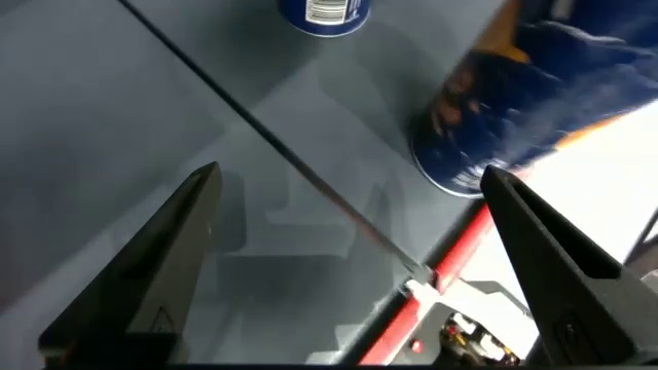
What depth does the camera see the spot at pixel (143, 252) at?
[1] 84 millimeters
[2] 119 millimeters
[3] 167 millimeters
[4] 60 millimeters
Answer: [1] 84 millimeters
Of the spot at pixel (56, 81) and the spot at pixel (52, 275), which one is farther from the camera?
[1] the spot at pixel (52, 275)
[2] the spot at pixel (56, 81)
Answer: [2] the spot at pixel (56, 81)
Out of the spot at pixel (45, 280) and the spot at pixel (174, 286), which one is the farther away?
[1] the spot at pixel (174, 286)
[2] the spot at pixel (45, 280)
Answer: [2] the spot at pixel (45, 280)
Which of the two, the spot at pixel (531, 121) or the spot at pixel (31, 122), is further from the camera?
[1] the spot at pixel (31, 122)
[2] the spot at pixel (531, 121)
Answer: [1] the spot at pixel (31, 122)
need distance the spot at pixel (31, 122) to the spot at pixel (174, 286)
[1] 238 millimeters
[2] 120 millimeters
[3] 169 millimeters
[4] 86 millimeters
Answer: [3] 169 millimeters
